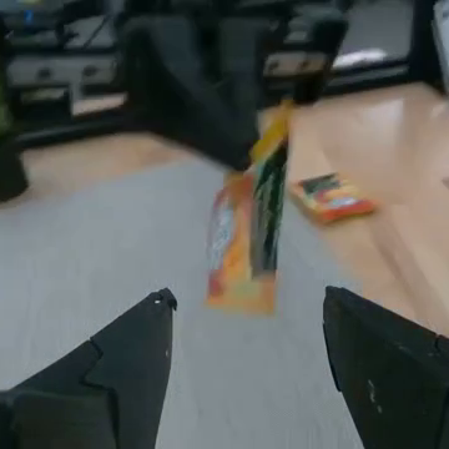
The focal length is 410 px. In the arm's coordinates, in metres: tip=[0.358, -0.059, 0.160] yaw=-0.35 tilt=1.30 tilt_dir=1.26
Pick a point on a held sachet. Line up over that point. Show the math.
Held sachet: at (250, 218)
Where the gripper would land: below the image
Error right in the image ≈ 0.005 m
Error up in the image ≈ 0.054 m
Image right, in the arm's axes = (cos(yaw), sin(yaw)) = (cos(-0.35), sin(-0.35)) = (0.939, -0.343)
Image up, in the arm's axes = (-sin(yaw), cos(yaw)) = (0.343, 0.939)
Move = error right × image right + error up × image up = 0.005 × (0.939, -0.343) + 0.054 × (0.343, 0.939) = (0.023, 0.049) m
New position = tip + move = (0.358, -0.059) + (0.023, 0.049) = (0.381, -0.010) m
Length of the move = √(0.023² + 0.049²) = 0.054 m
Lined up before the move (within 0.02 m)? 0.054 ≥ 0.02, so no
